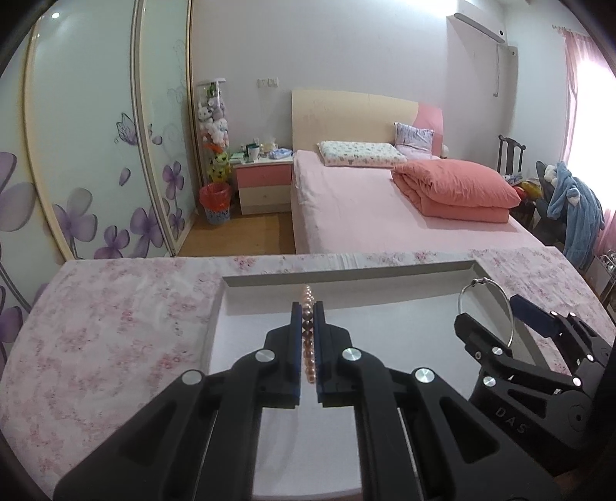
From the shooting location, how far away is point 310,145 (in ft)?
6.266

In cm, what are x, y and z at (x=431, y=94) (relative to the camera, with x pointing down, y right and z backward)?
(-154.0, 122.0, -171.7)

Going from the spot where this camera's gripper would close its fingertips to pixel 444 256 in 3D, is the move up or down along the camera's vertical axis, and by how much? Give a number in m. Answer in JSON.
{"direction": "up", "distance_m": 0.027}

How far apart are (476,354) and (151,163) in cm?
155.8

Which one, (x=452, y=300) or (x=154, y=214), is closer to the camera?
(x=452, y=300)

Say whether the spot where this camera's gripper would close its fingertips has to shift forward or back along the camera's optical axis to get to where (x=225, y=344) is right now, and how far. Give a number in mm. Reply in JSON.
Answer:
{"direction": "forward", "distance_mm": 75}

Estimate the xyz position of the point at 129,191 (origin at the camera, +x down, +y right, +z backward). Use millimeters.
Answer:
(-321, -948, -975)

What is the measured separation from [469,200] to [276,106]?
1.655 m

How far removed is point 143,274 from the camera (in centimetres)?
28.4

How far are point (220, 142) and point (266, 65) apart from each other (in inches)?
31.01

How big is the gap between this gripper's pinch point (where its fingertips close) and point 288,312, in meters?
0.116

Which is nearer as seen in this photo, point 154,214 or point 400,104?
point 154,214

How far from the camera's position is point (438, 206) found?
1.035m

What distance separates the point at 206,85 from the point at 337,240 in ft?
5.564

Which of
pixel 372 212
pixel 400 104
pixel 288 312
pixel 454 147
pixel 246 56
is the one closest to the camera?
pixel 288 312

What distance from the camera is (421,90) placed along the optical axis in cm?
169.3

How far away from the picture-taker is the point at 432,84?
1649mm

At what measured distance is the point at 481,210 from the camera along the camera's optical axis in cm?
101.1

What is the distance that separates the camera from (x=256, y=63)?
149.6 cm

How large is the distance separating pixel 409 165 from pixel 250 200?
1246 mm

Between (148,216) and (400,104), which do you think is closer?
(148,216)

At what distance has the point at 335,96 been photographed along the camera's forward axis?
5.531 ft

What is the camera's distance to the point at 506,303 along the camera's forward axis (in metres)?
0.204

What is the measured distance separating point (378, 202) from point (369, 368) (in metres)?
1.197

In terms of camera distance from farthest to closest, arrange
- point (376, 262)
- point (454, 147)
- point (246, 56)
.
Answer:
1. point (454, 147)
2. point (246, 56)
3. point (376, 262)

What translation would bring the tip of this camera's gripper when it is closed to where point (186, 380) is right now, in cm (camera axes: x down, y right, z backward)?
(0.5, -3.7, 7.3)

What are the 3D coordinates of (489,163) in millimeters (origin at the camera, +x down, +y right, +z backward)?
(-1091, 2277, -2152)
